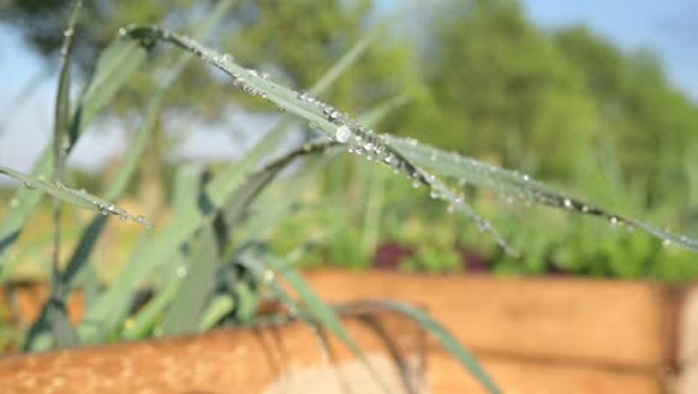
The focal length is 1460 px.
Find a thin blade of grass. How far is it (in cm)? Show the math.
Pixel: (187, 223)
Endpoints: (82, 336), (363, 49)
Size in the image = √((363 − 82)² + (336 − 49)²) = 402 px
Physical size ≈ 30.7 cm
Depth = focal length × physical size / size in the image = 1460 × 30.7 / 402 = 111.5 cm
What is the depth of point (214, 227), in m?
1.10
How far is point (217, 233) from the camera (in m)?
1.11
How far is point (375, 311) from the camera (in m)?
1.24
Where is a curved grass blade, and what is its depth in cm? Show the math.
Pixel: (306, 111)
Endpoints: (130, 27), (509, 248)
Size in the image = √((509 − 130)² + (248 − 27)²) = 439 px
Physical size ≈ 22.7 cm
Depth = focal length × physical size / size in the image = 1460 × 22.7 / 439 = 75.5 cm
